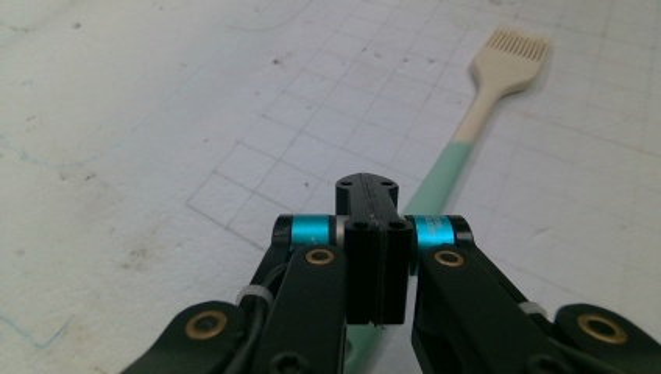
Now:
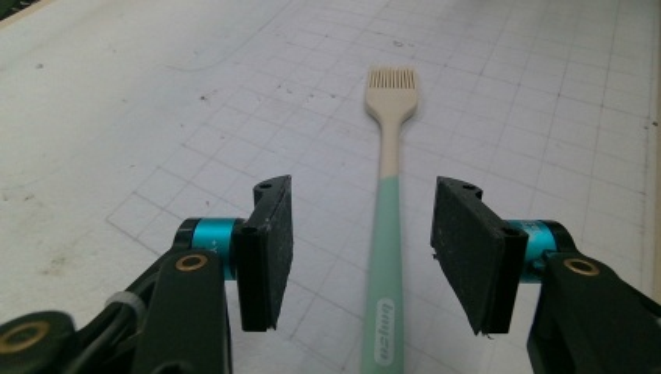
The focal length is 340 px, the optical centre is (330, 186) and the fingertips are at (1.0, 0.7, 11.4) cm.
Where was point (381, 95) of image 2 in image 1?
[491, 60]
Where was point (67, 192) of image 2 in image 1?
[135, 171]
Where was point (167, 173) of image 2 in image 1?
[250, 149]
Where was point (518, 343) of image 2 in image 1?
out of view
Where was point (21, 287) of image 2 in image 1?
[99, 283]
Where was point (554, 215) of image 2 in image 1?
out of view
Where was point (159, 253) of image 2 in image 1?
[259, 245]
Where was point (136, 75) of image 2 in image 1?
[191, 36]
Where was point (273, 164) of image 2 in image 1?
[377, 139]
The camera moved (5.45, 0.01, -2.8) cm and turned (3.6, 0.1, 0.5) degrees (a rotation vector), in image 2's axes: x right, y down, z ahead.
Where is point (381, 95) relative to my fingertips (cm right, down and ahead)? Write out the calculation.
Same point in image 1: (491, 60)
Lens distortion: small
Without the rotation = (491, 60) rotated by (-3.6, -0.1, -0.5) degrees = (486, 83)
Disparity in x = 486 - 381 = 105 px
Pixels from centre = 486 - 330 = 156 px
Depth = (focal length * move right - pixels from centre * move ahead) / disparity = (340 * 5.45 - 156 * (-2.8)) / 105 = (1853 - (-436.8)) / 105 = 2289.8 / 105 = 21.8 cm
Right of the camera = (x - centre x) * depth / focal length = (381 - 330) * 21.8 / 340 = 3.3 cm
Down from the camera = (y - centre y) * depth / focal length = (95 - 186) * 21.8 / 340 = -5.8 cm
Offset = (right, down, depth) - fingertips = (3.3, -5.8, 21.8) - (1.0, 0.7, 11.4) = (2.3, -6.5, 10.4) cm
Between the fingers? no
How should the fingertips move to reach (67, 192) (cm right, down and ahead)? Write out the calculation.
Same point in image 1: (135, 171)
Lens distortion: small
Without the rotation = (135, 171) rotated by (-3.6, -0.1, -0.5) degrees = (134, 194)
Disparity in x = 134 - 67 = 67 px
Pixels from centre = 134 - 330 = -196 px
Depth = (focal length * move right - pixels from centre * move ahead) / disparity = (340 * 5.45 - (-196) * (-2.8)) / 67 = (1853 - 548.8) / 67 = 1304.2 / 67 = 19.5 cm
Right of the camera: about -15.3 cm
Down from the camera: about 0.3 cm
Offset = (right, down, depth) - fingertips = (-15.3, 0.3, 19.5) - (1.0, 0.7, 11.4) = (-16.3, -0.4, 8.1) cm
Between the fingers? no
